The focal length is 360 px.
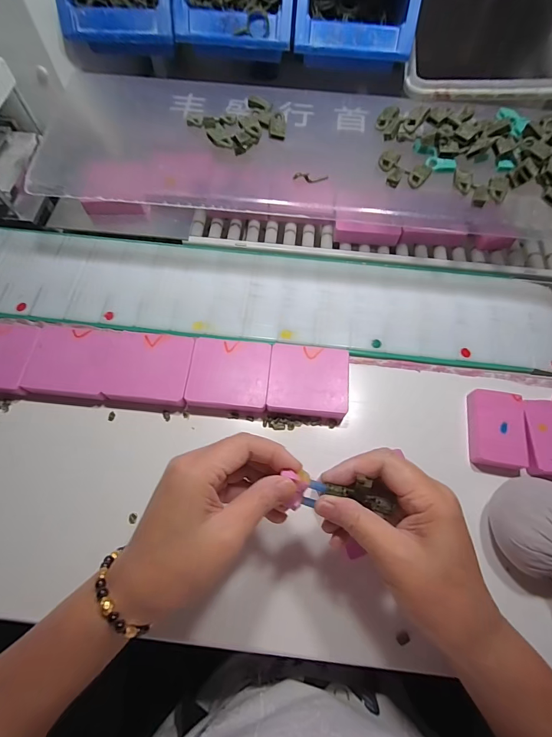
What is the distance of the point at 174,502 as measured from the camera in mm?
203

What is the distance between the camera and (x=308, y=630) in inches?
11.04

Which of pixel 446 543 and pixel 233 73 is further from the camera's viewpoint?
pixel 233 73

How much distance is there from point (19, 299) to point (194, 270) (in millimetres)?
191

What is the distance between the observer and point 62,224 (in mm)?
455

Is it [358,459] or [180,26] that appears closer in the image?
[358,459]

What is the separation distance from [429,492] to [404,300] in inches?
9.50

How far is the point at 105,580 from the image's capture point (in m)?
0.206

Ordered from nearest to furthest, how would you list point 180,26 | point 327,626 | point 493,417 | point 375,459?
point 375,459
point 327,626
point 493,417
point 180,26

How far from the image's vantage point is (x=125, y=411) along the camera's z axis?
0.352m

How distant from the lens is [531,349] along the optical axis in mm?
381

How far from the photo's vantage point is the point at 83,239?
434 mm

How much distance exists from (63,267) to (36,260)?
0.033 meters

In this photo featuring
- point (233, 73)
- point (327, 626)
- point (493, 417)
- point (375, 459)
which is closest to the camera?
point (375, 459)

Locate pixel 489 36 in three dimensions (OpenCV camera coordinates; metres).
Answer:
(0.293, -0.455, 0.491)

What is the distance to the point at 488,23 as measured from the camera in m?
0.484

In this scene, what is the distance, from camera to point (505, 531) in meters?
0.284

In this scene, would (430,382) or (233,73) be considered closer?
(430,382)

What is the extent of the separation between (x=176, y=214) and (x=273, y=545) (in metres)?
0.397

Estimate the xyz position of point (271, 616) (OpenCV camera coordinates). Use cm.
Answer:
(-0.4, 19.7, 28.4)

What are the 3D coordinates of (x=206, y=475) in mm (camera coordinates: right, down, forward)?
(-41, 63, 211)

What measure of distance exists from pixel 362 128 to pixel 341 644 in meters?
0.478

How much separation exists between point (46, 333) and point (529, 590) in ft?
1.637
